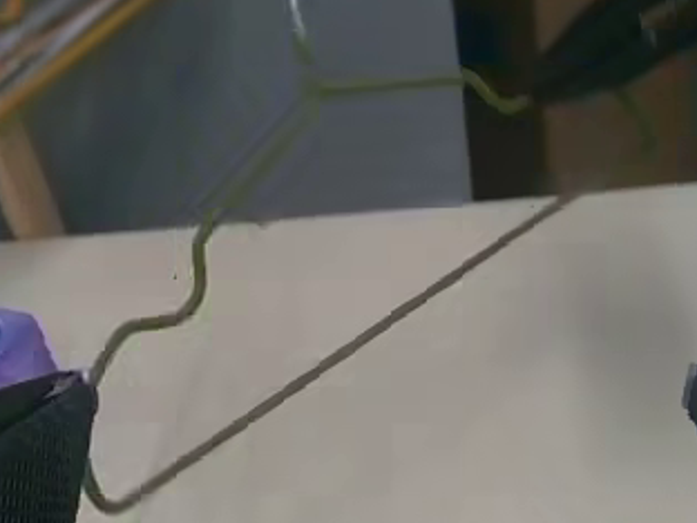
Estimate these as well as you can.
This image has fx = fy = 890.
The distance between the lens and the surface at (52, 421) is 0.091 metres.
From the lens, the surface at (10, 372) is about 0.448 metres away.
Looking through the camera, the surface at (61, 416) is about 0.093 metres away.
